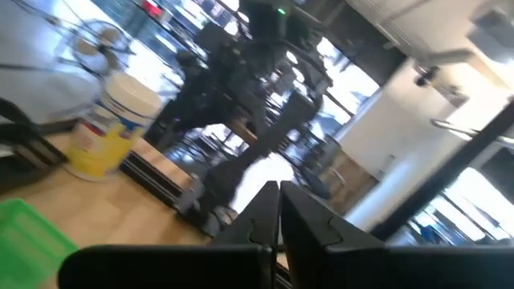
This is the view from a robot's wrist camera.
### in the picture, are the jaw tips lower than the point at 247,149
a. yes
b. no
a

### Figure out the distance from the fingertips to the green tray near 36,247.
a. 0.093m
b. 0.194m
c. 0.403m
c

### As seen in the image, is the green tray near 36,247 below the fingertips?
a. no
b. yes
b

